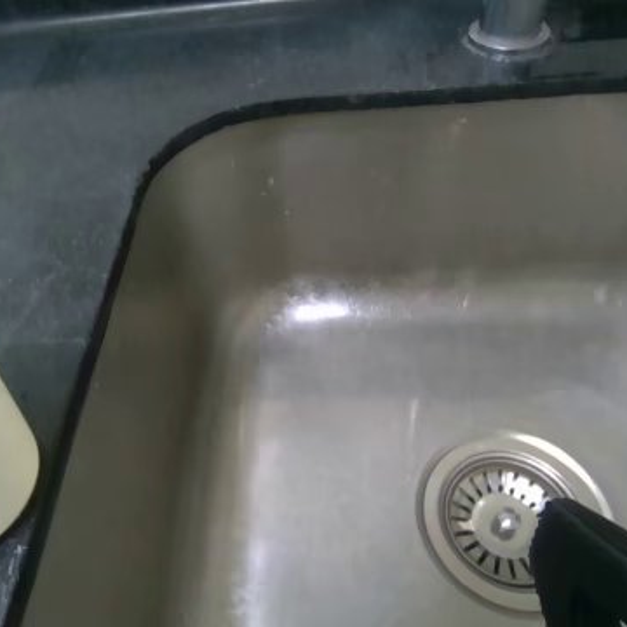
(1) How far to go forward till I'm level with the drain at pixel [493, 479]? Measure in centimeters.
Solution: 21.7 centimeters.
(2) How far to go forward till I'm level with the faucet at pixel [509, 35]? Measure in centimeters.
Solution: 33.3 centimeters.
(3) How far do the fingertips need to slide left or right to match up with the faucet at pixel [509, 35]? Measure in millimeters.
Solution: 154 millimeters to the right.
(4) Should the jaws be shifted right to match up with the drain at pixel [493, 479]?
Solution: Yes.
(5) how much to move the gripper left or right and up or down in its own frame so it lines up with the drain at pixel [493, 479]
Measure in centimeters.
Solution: 15.6 centimeters to the right / 20.5 centimeters down.
